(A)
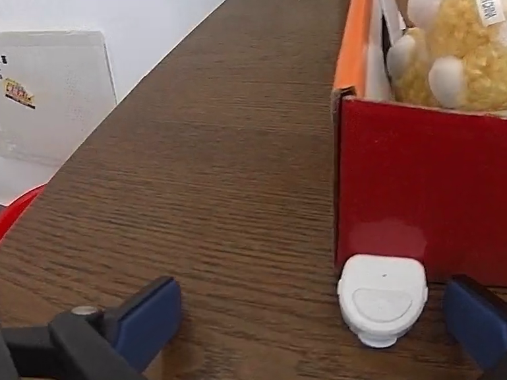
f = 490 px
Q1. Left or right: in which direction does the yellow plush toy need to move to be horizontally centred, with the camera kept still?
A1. left

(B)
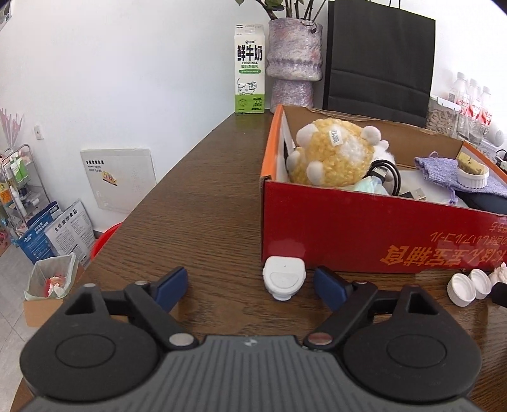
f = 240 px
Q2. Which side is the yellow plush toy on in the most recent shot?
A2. right

